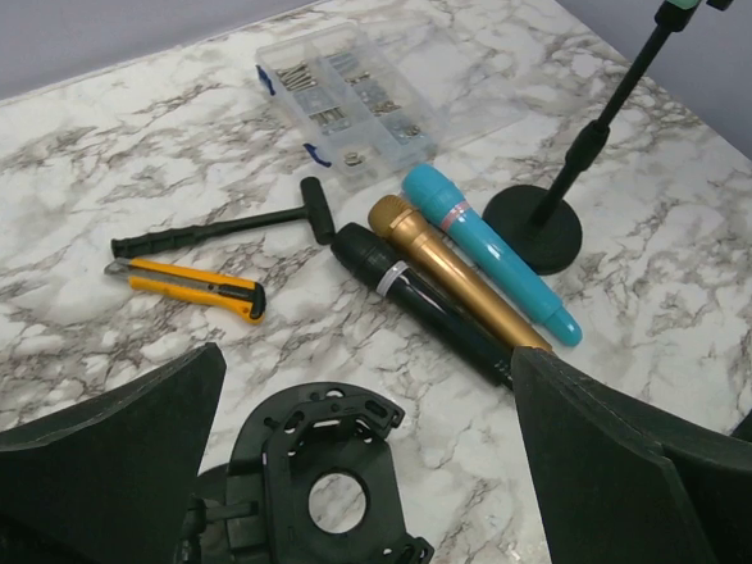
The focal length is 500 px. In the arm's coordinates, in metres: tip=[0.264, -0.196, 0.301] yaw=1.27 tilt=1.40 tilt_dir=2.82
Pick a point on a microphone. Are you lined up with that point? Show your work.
Microphone: pixel (441, 201)
Where the gripper would land, going straight down: (344, 462)
Gap right in the image: about 0.088 m
Gap up in the image: about 0.274 m
Image right, in the arm's axes = (cos(yaw), sin(yaw)) = (cos(1.27), sin(1.27)) = (0.296, 0.955)
Image up, in the arm's axes = (-sin(yaw), cos(yaw)) = (-0.955, 0.296)
Move = gap right * image right + gap up * image up = 0.088 * (0.296, 0.955) + 0.274 * (-0.955, 0.296) = (-0.236, 0.165) m
Goal = tip + move = (0.264, -0.196) + (-0.236, 0.165) = (0.028, -0.031) m
Length of the move = sqrt((-0.236)^2 + 0.165^2) = 0.288 m
Lined up (within 0.02 m)? 0.288 >= 0.02, so no
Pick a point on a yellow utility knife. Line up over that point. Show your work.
Yellow utility knife: pixel (238, 295)
Where the gripper would land, going straight down: (344, 462)
Gap right in the image: about -0.094 m
Gap up in the image: about 0.166 m
Image right, in the arm's axes = (cos(yaw), sin(yaw)) = (cos(1.27), sin(1.27)) = (0.296, 0.955)
Image up, in the arm's axes = (-sin(yaw), cos(yaw)) = (-0.955, 0.296)
Move = gap right * image right + gap up * image up = -0.094 * (0.296, 0.955) + 0.166 * (-0.955, 0.296) = (-0.186, -0.041) m
Goal = tip + move = (0.264, -0.196) + (-0.186, -0.041) = (0.078, -0.237) m
Length of the move = sqrt((-0.186)^2 + (-0.041)^2) = 0.190 m
Lined up before moving (within 0.02 m)? 0.190 >= 0.02, so no
